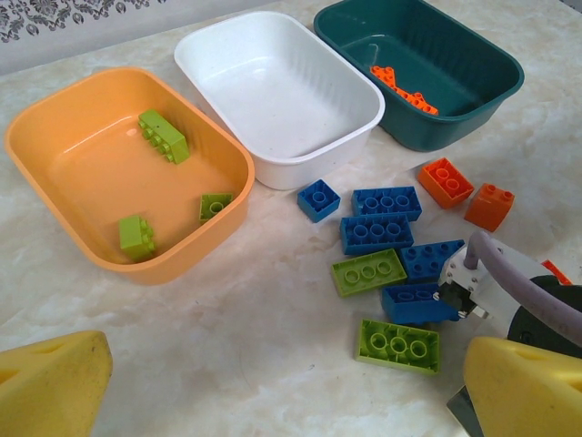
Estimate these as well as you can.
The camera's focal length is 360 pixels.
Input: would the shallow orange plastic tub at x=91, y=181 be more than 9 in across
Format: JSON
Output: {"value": false}
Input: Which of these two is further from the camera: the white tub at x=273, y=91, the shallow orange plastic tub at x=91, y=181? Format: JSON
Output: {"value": "white tub"}
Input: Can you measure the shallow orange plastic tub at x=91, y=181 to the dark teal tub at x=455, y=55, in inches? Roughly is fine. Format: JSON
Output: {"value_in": 19}
